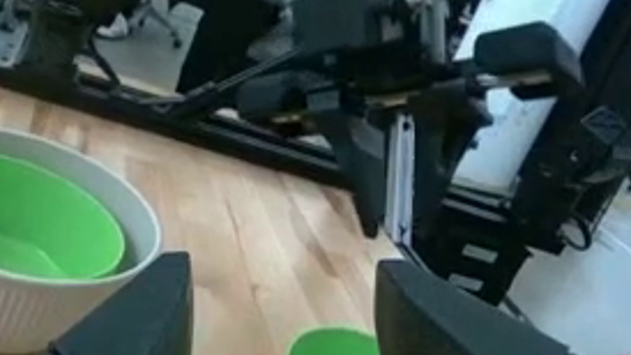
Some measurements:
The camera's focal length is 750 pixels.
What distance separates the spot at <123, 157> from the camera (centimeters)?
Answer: 67.3cm
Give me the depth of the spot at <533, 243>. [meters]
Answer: 0.951m
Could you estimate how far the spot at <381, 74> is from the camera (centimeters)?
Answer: 41.4cm
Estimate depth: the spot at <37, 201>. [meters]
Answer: 0.421m
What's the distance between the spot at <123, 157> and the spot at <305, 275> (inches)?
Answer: 8.0in
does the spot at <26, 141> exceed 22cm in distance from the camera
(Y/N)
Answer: Y
